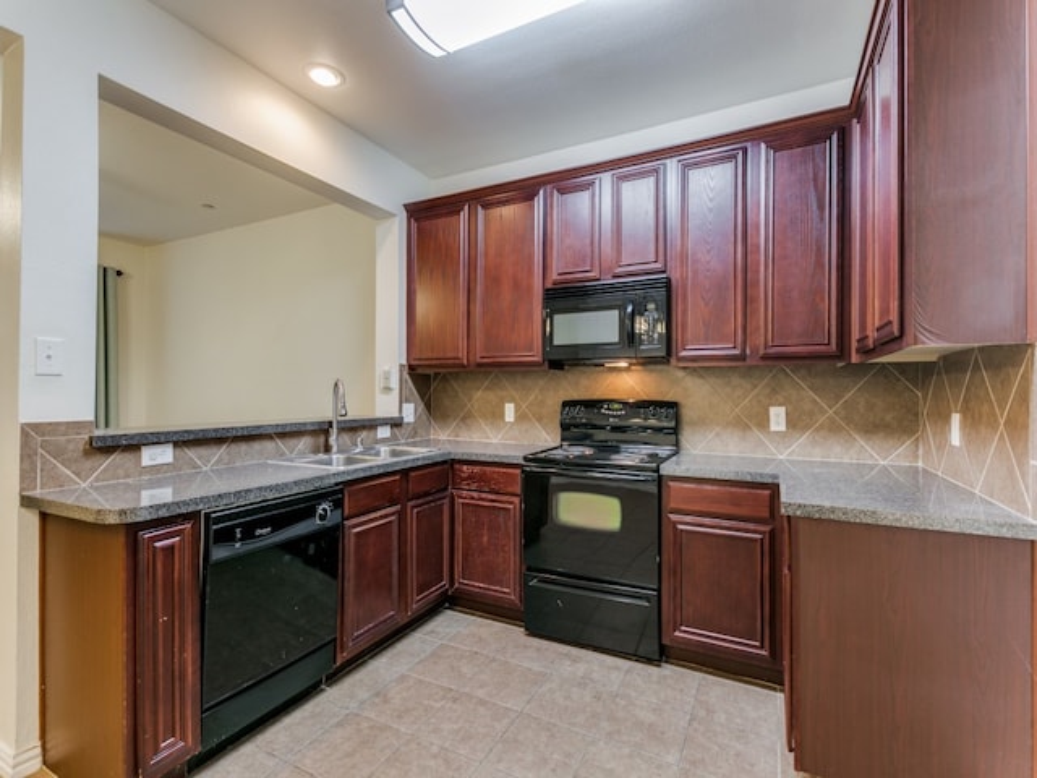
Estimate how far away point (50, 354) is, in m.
1.660
